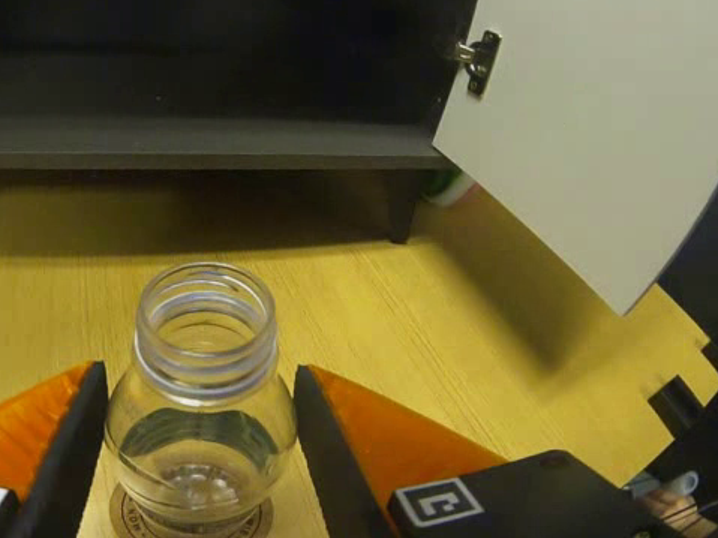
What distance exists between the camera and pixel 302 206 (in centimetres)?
46.6

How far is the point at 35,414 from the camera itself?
10.2 centimetres

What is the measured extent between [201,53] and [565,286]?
1.588ft

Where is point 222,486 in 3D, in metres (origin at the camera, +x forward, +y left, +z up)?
(0.124, 0.033, -0.074)

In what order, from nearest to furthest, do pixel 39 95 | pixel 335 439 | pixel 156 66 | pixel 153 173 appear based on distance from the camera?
pixel 335 439 < pixel 39 95 < pixel 156 66 < pixel 153 173

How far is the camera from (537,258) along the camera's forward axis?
510 mm

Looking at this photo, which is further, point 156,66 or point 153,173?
point 153,173

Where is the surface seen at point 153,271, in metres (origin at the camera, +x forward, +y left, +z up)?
(0.349, 0.158, -0.006)

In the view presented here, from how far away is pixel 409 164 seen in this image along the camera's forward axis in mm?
368

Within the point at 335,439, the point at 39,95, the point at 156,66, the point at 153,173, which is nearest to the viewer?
the point at 335,439

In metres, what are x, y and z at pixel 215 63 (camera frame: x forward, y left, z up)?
(0.419, 0.136, 0.232)

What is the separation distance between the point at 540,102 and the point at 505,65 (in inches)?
1.74

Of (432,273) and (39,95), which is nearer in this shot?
(39,95)

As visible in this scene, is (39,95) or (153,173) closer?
(39,95)

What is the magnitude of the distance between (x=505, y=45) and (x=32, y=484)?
0.369m

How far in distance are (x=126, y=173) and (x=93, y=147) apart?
169 millimetres

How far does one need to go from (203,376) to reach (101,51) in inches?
17.48

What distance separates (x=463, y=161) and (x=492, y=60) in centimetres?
8.9

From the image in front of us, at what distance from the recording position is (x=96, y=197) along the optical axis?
0.387 meters

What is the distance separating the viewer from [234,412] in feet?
0.399

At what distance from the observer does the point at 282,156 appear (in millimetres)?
317

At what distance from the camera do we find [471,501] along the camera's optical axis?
0.274 feet

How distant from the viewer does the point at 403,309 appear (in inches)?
15.77
